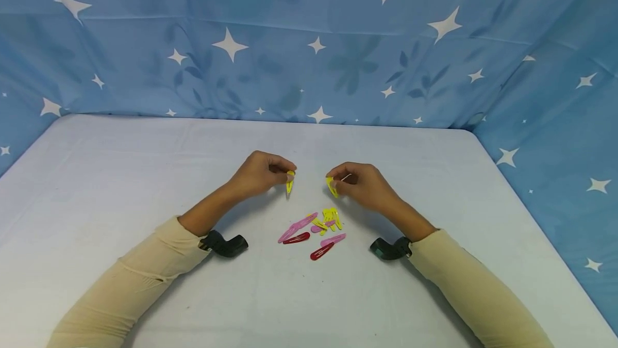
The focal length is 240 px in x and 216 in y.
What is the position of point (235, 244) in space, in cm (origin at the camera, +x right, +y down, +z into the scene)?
(-11.1, 12.0, 36.3)

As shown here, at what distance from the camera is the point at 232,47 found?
0.447 metres

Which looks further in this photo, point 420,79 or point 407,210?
point 420,79

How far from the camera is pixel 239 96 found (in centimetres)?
53.7

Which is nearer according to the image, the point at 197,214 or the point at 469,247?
the point at 197,214

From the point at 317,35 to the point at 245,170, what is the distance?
0.932 feet

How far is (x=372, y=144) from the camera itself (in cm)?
58.9

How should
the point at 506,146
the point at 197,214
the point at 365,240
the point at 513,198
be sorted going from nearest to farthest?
the point at 197,214 → the point at 365,240 → the point at 513,198 → the point at 506,146

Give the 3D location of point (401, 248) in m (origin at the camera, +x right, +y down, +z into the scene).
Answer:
(0.142, 0.127, 0.376)

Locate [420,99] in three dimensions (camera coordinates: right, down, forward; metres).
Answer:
(0.258, -0.193, 0.574)

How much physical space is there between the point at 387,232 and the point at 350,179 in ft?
0.403

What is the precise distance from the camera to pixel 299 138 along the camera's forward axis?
1.924ft

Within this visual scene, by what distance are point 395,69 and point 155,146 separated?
1.730 ft

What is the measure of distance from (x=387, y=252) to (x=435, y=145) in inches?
13.93

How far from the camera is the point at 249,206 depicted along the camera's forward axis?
450 millimetres

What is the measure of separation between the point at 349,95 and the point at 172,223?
1.461 feet

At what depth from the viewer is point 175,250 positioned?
30.4 cm

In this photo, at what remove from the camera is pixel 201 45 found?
44.6 cm

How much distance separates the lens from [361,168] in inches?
15.78

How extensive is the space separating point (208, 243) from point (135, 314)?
0.385ft

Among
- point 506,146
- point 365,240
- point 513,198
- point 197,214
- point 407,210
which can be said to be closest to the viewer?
point 197,214

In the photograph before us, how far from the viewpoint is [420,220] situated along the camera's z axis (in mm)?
360

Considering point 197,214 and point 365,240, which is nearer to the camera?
point 197,214
